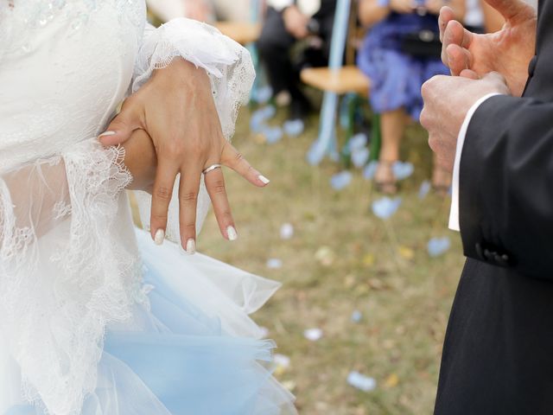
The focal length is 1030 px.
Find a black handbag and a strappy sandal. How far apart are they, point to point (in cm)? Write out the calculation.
Black handbag: pixel (422, 44), depth ≈ 387.5 cm
Strappy sandal: pixel (385, 178), depth ≈ 410.5 cm
Offset in the image plane ≈ 50.8 cm
Depth offset = 410.5 − 387.5 = 23.0 cm
Distance = √(offset in the image plane² + depth offset²) = √(50.8² + 23.0²) = 55.8 cm
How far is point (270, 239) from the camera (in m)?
3.67
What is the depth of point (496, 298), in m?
1.78
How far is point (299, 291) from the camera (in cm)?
333.6
